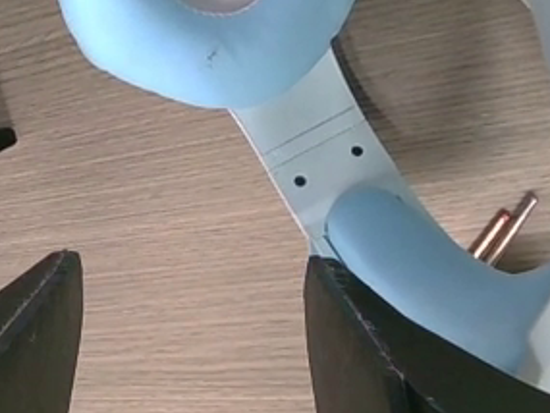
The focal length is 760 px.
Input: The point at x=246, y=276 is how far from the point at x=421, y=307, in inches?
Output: 4.7
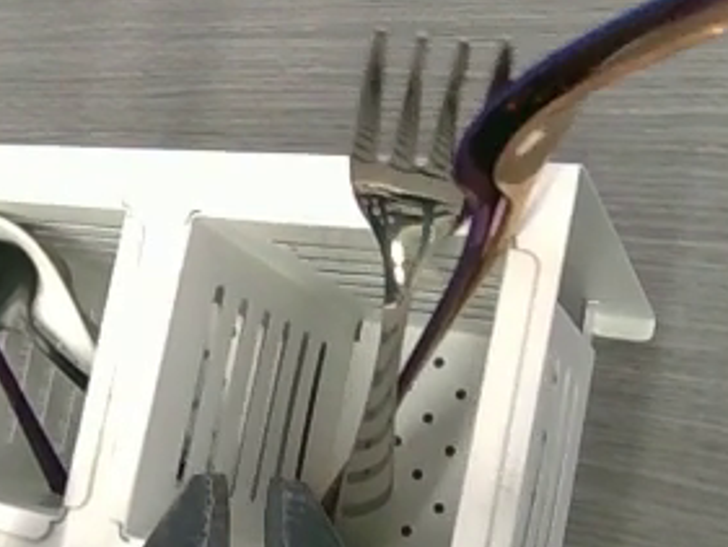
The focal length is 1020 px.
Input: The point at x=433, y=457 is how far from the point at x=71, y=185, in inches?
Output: 5.8
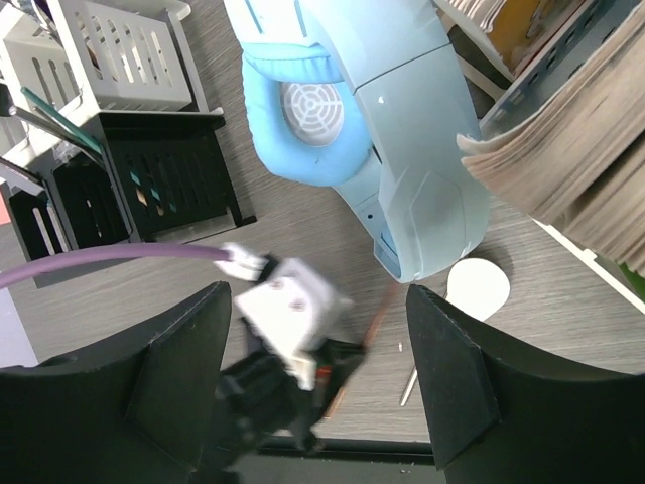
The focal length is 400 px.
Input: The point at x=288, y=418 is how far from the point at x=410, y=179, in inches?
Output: 7.5
